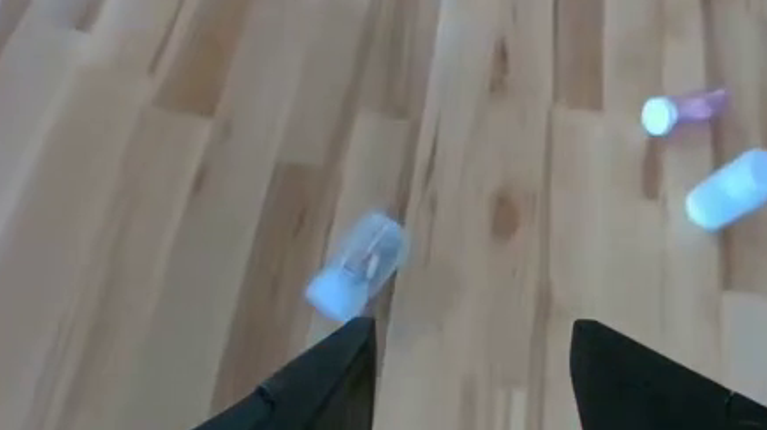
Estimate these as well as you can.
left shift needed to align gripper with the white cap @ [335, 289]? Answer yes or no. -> Yes.
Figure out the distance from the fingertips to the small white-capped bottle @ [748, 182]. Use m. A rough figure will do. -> 0.32m.
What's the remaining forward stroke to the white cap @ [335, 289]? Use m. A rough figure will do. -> 0.19m.
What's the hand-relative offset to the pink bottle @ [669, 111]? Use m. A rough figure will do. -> Right 0.16m / up 0.01m / forward 0.32m.
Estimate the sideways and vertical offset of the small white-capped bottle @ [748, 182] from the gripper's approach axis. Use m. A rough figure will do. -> Right 0.19m / down 0.03m.
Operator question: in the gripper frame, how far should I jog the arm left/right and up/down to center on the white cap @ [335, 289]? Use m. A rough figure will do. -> Left 0.06m / down 0.07m.
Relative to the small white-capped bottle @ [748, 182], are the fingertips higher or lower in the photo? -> Lower.
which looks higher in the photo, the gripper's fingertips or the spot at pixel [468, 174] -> The spot at pixel [468, 174].
